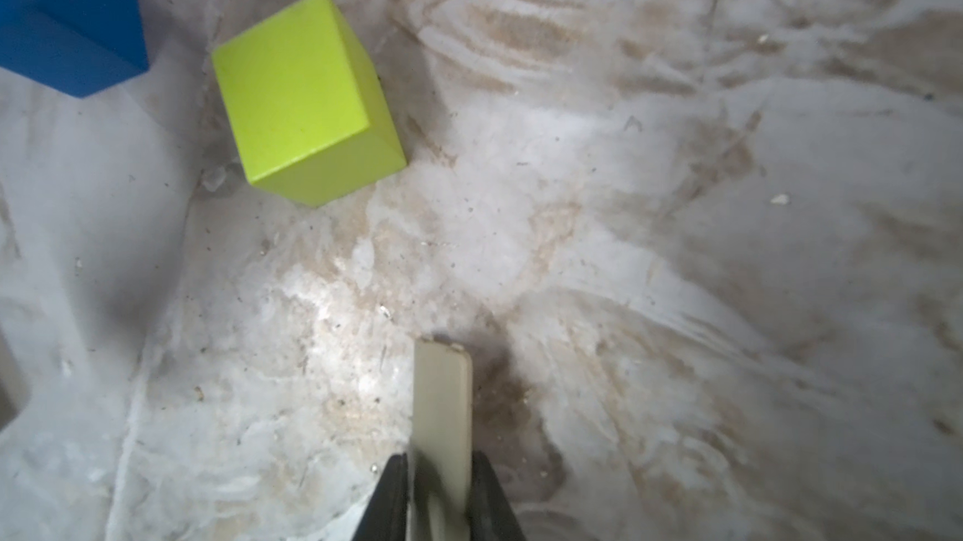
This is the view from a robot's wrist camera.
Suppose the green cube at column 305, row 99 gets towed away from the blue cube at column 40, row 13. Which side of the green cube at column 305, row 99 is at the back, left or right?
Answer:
left
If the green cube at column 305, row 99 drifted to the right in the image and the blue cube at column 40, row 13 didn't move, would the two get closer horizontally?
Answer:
no
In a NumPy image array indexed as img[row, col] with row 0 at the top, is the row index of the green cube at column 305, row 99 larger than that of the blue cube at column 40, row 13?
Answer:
yes
